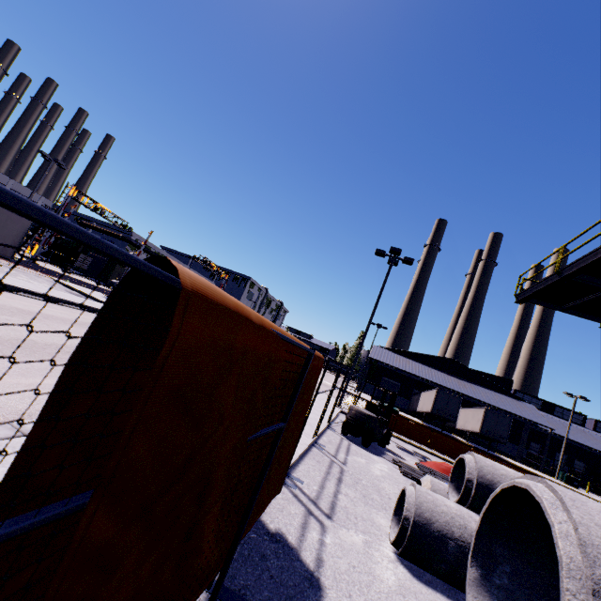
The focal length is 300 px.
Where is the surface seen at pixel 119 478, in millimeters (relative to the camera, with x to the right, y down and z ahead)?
(-459, 452, 763)

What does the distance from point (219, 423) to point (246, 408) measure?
12.0 inches

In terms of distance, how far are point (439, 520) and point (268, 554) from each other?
8.68ft

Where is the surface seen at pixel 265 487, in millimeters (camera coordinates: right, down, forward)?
(-368, 1960, 3145)

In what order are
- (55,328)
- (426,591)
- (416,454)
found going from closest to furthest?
(426,591)
(55,328)
(416,454)

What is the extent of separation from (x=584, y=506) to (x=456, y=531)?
6.91 ft

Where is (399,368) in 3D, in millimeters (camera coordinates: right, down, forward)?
(14259, 9799, 43250)

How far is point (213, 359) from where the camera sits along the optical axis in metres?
1.03

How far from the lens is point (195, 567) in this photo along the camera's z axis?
5.85 ft

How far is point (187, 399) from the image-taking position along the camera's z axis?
0.95 metres

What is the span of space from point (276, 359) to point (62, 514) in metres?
1.16

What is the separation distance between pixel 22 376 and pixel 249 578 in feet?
17.8

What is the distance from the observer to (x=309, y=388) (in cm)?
384

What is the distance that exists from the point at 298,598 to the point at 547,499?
2.61m

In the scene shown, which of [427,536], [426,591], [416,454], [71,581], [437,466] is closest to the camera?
[71,581]

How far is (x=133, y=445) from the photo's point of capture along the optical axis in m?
0.77

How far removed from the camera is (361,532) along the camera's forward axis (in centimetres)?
471

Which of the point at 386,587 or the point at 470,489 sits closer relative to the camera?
the point at 386,587

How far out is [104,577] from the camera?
0.86 m

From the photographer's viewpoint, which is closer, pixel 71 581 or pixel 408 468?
pixel 71 581

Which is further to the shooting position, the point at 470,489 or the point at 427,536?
the point at 470,489

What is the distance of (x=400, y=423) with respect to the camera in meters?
16.9

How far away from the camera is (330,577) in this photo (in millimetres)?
3445
